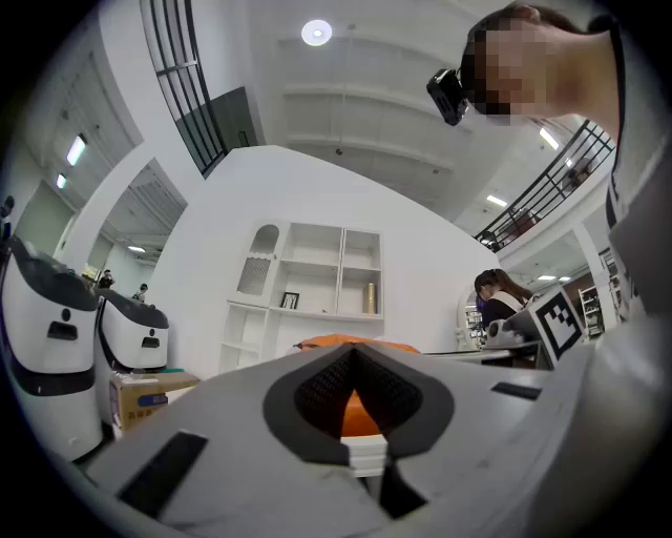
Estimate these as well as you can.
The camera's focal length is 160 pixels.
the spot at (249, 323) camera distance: 100 centimetres
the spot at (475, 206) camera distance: 420 centimetres
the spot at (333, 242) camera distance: 128 centimetres
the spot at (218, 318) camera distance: 99 centimetres
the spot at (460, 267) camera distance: 133 centimetres
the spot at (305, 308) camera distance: 109 centimetres
